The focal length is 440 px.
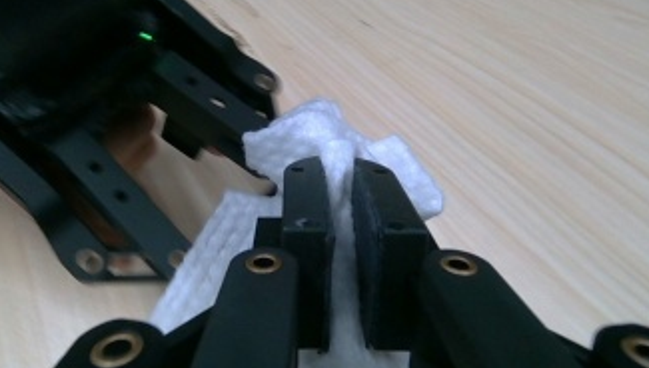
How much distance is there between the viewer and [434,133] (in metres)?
0.233

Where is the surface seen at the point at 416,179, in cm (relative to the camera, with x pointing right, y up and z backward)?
(2.1, 0.1, -10.1)

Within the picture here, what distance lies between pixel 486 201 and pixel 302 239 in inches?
6.14

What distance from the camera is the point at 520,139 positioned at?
0.757 ft

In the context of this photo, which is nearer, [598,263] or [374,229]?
[374,229]

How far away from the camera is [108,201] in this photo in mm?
108

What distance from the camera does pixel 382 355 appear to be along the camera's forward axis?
0.266ft

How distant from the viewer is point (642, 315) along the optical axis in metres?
0.175

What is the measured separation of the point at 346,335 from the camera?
0.082m

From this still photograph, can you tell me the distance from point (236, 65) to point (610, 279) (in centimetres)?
16.8

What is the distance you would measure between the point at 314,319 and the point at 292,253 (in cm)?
1.3

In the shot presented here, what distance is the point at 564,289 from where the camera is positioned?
0.592 ft

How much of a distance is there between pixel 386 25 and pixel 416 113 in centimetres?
8.9

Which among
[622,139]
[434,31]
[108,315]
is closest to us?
[108,315]

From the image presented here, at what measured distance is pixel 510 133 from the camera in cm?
23.3

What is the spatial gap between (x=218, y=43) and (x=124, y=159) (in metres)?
0.059

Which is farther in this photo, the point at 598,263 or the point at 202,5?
the point at 202,5

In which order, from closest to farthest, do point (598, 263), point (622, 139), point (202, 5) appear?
point (598, 263) < point (622, 139) < point (202, 5)

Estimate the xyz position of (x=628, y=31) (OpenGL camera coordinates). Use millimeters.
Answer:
(198, 101, -294)

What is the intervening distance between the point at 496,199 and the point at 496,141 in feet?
0.125

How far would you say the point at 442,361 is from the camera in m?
0.065

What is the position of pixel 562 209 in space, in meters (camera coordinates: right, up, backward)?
(0.106, -0.011, -0.204)

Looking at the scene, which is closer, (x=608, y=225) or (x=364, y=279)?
(x=364, y=279)
